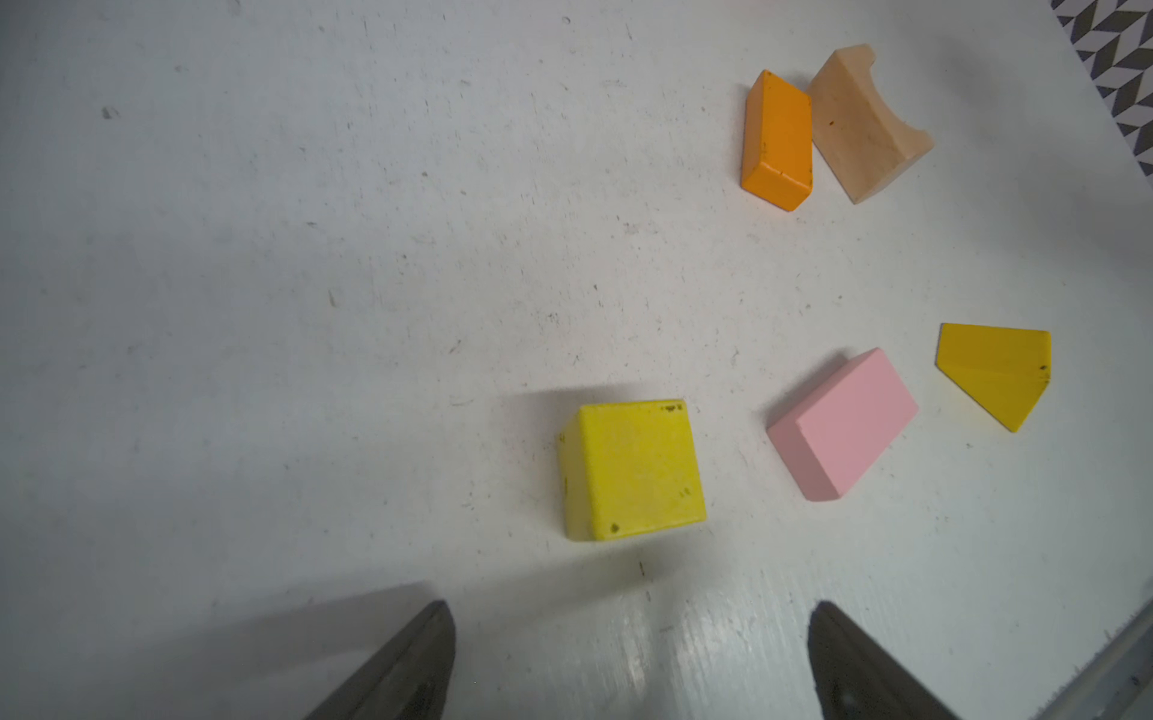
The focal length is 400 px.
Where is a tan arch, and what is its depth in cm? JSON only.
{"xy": [868, 123], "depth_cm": 18.9}
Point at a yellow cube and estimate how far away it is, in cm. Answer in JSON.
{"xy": [635, 467], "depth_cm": 9.6}
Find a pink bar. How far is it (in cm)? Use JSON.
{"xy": [842, 423], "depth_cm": 14.2}
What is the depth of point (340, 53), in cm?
12.8
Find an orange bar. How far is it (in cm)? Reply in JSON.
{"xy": [777, 141], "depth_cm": 17.5}
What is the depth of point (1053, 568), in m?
0.18
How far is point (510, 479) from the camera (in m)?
0.11
